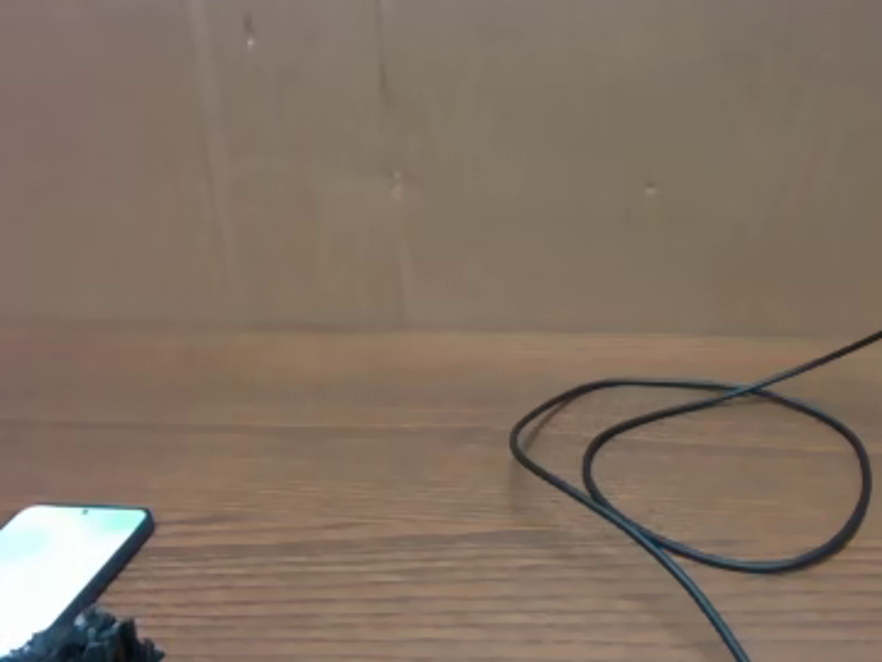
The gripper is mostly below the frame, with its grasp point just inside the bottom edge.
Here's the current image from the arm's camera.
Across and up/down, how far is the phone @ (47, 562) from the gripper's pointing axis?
23.9 centimeters left; 17.4 centimeters down

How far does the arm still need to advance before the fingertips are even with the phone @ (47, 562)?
23.4 centimeters

